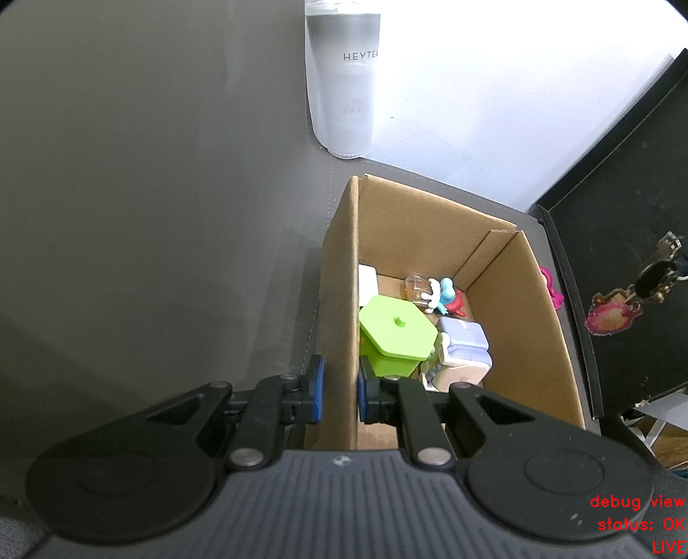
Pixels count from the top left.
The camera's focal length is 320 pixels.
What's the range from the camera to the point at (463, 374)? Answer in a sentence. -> It's about 21.2 centimetres away.
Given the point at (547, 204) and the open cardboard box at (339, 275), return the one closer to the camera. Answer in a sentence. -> It's the open cardboard box at (339, 275).
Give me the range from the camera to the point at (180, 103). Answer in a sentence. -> The depth is 11.3 centimetres.
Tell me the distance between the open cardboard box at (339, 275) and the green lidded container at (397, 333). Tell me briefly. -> Close to 5.6 centimetres.
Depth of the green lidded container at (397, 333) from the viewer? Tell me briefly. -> Approximately 19.4 centimetres.
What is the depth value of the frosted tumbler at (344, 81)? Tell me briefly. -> 29.6 centimetres from the camera.
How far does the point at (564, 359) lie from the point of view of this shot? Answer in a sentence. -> It's 18.1 centimetres away.
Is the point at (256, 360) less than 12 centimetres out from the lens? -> No.
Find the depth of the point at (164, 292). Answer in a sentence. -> I'd say 13.1 centimetres.
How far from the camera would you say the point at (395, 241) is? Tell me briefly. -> 25.9 centimetres or so.
